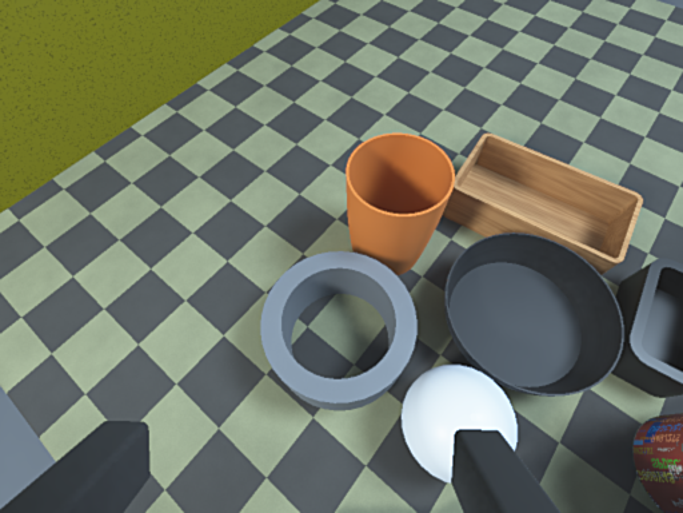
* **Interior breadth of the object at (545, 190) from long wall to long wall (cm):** 6.8
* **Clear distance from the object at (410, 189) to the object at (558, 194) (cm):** 3.0
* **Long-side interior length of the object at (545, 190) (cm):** 13.0
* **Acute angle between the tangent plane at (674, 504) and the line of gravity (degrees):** 0
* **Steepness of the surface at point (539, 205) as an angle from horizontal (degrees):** 0
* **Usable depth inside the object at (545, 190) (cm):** 3.7
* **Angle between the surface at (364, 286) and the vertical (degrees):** 0
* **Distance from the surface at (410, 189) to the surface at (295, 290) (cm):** 12.4
